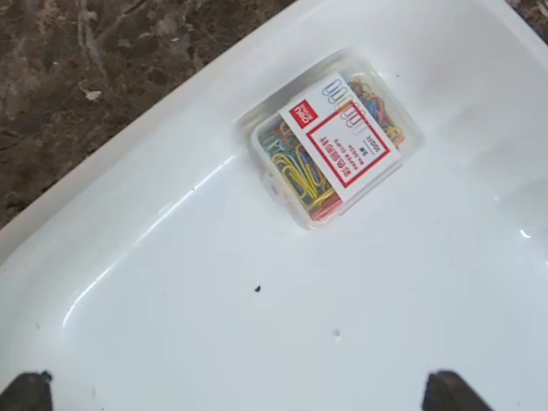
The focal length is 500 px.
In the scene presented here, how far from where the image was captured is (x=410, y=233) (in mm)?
254

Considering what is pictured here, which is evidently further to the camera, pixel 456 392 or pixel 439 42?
pixel 439 42

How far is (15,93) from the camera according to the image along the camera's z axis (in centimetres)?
22.9

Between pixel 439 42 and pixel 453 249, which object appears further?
pixel 453 249

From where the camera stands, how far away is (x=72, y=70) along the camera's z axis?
0.773 ft

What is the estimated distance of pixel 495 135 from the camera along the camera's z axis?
249 millimetres

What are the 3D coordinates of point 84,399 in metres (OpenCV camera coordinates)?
(-0.080, 0.073, 0.217)

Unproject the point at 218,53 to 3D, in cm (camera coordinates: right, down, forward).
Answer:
(-3.0, -7.5, 25.2)

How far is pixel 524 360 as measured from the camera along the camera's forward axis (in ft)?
0.841

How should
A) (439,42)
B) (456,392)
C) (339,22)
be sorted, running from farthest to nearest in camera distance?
(439,42)
(339,22)
(456,392)

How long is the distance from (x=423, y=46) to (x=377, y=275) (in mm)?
105

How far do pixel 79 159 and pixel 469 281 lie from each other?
19.4 cm

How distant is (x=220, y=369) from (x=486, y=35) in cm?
17.6

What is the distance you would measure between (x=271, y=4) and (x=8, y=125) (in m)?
0.146

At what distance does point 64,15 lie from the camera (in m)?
0.238

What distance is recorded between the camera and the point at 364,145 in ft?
0.753

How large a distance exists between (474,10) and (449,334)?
0.138m

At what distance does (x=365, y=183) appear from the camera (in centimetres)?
22.8

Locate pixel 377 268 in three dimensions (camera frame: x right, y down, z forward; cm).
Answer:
(4.7, 2.5, 24.8)

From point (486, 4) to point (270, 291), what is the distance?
0.487 ft

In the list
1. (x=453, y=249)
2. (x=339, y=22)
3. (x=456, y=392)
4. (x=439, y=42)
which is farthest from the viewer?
(x=453, y=249)

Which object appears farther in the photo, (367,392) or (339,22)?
(367,392)

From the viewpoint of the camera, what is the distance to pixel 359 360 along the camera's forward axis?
0.241 metres
